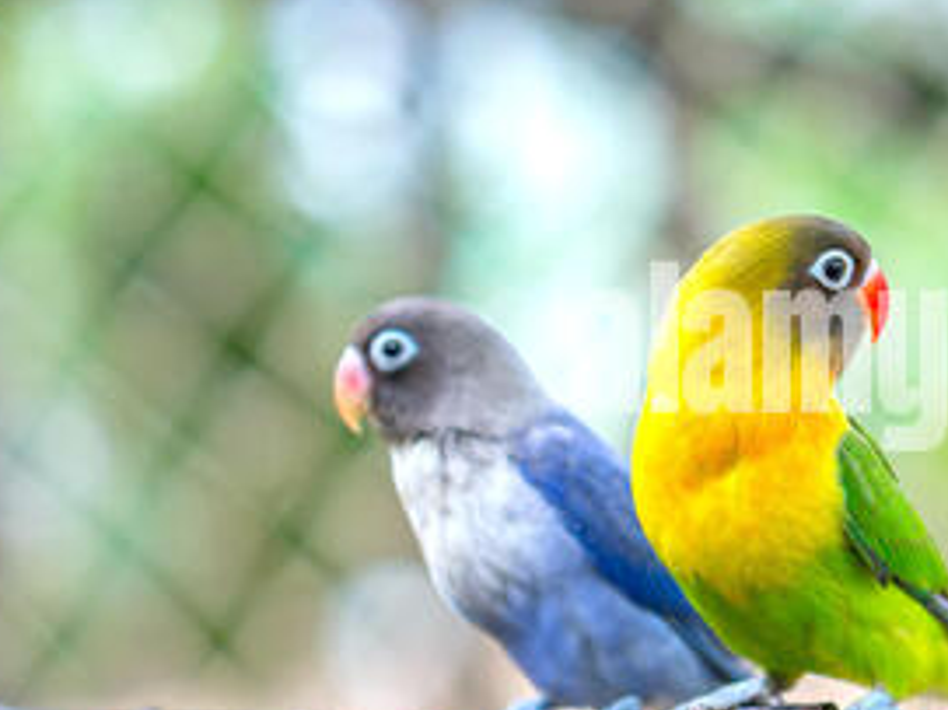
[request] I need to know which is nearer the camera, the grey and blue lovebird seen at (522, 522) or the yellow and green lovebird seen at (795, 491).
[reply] yellow and green lovebird
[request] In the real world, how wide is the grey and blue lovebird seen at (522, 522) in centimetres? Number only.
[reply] 5.0
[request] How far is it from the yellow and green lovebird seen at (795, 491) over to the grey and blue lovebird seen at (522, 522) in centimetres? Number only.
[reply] 10.3
